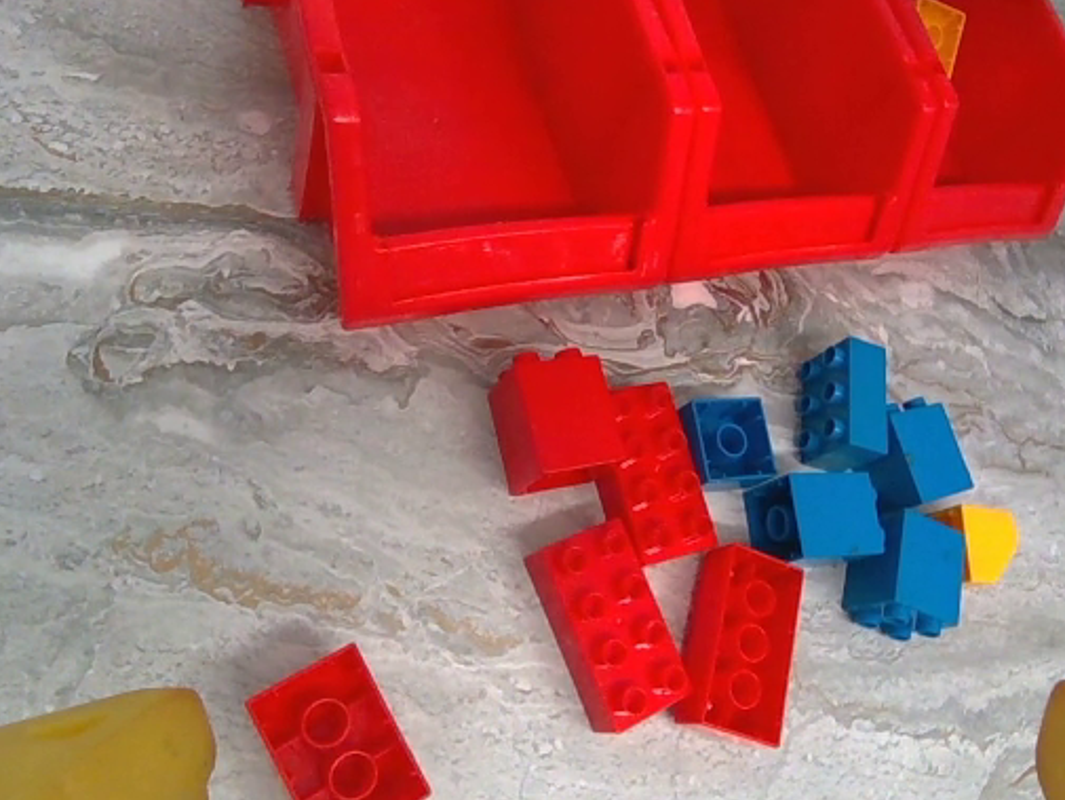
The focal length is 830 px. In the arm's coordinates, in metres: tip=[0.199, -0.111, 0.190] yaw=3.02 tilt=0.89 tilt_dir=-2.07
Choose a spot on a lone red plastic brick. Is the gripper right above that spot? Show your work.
Lone red plastic brick: pixel (338, 748)
Where the gripper would land: (383, 735)
Offset right in the picture ≈ -0.011 m
Offset up in the picture ≈ -0.003 m
Picture right, in the arm's axes = (cos(yaw), sin(yaw)) = (cos(3.02), sin(3.02)) = (-0.993, 0.121)
Picture up, in the arm's axes = (-sin(yaw), cos(yaw)) = (-0.121, -0.993)
Move = offset right × picture right + offset up × picture up = -0.011 × (-0.993, 0.121) + (-0.003) × (-0.121, -0.993) = (0.011, 0.002) m
New position = tip + move = (0.199, -0.111) + (0.011, 0.002) = (0.210, -0.109) m
Length of the move = √(0.011² + 0.002²) = 0.011 m
Lined up (within 0.02 m)? 0.011 < 0.02, so yes
